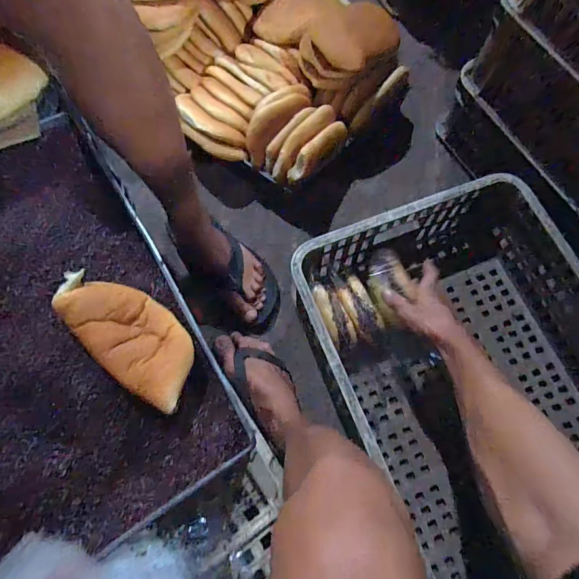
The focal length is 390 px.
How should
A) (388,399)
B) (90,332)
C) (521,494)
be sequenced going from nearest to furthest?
(521,494) < (90,332) < (388,399)

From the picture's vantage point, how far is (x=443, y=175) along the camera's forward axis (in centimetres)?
80.5

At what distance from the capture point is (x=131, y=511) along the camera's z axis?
357 millimetres

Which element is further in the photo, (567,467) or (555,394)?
(555,394)

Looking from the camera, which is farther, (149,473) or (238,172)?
(238,172)

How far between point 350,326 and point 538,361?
354 mm

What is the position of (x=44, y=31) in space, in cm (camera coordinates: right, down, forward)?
(-27.4, -28.9, 43.3)

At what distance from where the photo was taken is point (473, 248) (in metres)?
0.732

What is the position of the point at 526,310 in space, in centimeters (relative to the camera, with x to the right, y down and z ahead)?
(42.7, 3.7, 69.6)

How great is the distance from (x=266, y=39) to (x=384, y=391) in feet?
2.235

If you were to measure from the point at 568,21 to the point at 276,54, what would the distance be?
1.504 feet

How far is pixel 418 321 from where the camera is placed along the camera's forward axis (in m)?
0.493

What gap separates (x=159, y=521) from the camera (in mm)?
358

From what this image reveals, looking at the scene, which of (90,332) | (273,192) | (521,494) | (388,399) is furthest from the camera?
(273,192)

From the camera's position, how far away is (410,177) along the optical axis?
80.2 centimetres

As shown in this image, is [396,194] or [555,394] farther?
[396,194]

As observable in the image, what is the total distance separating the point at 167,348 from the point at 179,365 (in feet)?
0.065

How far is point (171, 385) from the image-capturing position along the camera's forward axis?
361 millimetres

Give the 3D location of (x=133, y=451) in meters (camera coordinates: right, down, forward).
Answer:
(-0.152, 0.159, 0.378)

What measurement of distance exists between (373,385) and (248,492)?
0.308 m

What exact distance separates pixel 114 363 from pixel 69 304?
66 millimetres

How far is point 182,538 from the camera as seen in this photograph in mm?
356

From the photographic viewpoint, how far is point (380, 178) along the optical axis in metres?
0.784
